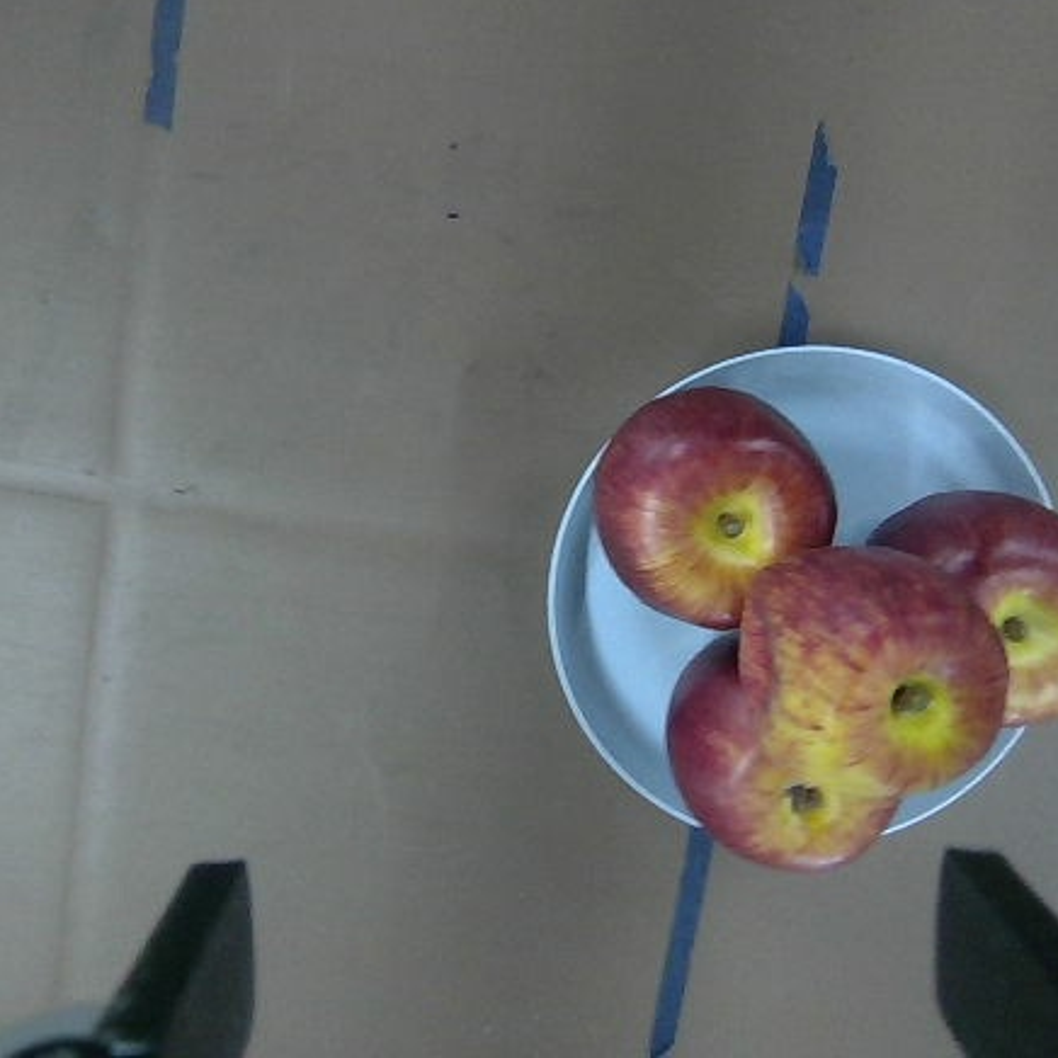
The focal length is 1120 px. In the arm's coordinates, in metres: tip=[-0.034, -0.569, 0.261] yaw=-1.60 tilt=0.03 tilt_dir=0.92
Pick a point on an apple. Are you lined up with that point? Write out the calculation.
Apple: pixel (712, 488)
Spot straight below the gripper: (559, 589)
Gap right in the image ≈ 0.046 m
Gap up in the image ≈ 0.040 m
Image right, in the arm's axes = (cos(yaw), sin(yaw)) = (cos(-1.60), sin(-1.60)) = (-0.029, -1.000)
Image up, in the arm's axes = (-sin(yaw), cos(yaw)) = (1.000, -0.029)
Move = gap right × image right + gap up × image up = 0.046 × (-0.029, -1.000) + 0.040 × (1.000, -0.029) = (0.039, -0.047) m
Target = tip + move = (-0.034, -0.569) + (0.039, -0.047) = (0.005, -0.616) m
Length of the move = √(0.039² + (-0.047)²) = 0.061 m
Lined up (within 0.02 m)? 0.061 ≥ 0.02, so no
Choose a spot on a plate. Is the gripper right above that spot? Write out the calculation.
Plate: pixel (901, 438)
Spot straight below the gripper: (559, 589)
Gap right in the image ≈ 0.124 m
Gap up in the image ≈ 0.052 m
Image right, in the arm's axes = (cos(yaw), sin(yaw)) = (cos(-1.60), sin(-1.60)) = (-0.029, -1.000)
Image up, in the arm's axes = (-sin(yaw), cos(yaw)) = (1.000, -0.029)
Move = gap right × image right + gap up × image up = 0.124 × (-0.029, -1.000) + 0.052 × (1.000, -0.029) = (0.048, -0.126) m
Target = tip + move = (-0.034, -0.569) + (0.048, -0.126) = (0.014, -0.695) m
Length of the move = √(0.048² + (-0.126)²) = 0.135 m
Lined up (within 0.02 m)? 0.135 ≥ 0.02, so no
